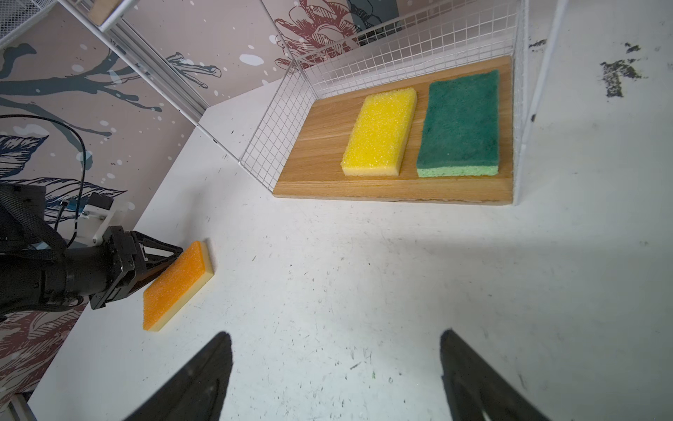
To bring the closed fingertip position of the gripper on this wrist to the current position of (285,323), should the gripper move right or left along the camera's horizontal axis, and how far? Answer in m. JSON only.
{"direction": "left", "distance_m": 0.054}

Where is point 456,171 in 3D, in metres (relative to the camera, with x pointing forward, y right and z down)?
(0.225, 0.115, -0.032)

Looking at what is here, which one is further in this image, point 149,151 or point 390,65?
point 149,151

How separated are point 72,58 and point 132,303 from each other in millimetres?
539

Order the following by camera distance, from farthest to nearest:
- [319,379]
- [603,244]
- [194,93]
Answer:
[194,93], [319,379], [603,244]

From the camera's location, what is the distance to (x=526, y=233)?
19.7cm

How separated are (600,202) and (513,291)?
0.312 ft

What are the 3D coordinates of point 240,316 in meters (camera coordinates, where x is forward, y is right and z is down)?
(0.293, -0.118, 0.127)

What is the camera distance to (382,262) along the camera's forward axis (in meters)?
0.243

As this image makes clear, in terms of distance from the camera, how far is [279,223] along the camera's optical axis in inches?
13.36

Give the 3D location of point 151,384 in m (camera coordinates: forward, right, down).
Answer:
(0.308, -0.241, 0.218)

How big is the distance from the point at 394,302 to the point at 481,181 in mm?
132

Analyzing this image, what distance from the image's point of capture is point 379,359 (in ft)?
0.668

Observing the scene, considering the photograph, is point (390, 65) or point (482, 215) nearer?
point (482, 215)

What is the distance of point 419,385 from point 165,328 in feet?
1.170

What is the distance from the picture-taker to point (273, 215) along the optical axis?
35.4 centimetres

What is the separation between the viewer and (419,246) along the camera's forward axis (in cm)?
23.3

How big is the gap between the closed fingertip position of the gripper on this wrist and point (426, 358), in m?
0.136

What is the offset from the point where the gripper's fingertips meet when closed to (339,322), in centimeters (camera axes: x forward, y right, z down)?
(13.9, 0.5, 5.7)

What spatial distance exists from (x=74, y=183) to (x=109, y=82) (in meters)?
0.246

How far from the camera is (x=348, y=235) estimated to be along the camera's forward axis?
0.277 meters

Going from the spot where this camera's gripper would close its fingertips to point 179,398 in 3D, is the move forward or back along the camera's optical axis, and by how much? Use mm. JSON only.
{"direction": "back", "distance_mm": 30}

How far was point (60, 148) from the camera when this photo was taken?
0.513 meters

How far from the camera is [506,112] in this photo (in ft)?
0.793

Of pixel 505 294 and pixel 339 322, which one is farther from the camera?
pixel 339 322

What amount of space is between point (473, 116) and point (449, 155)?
4.8 centimetres

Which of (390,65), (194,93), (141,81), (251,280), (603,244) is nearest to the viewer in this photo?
(603,244)
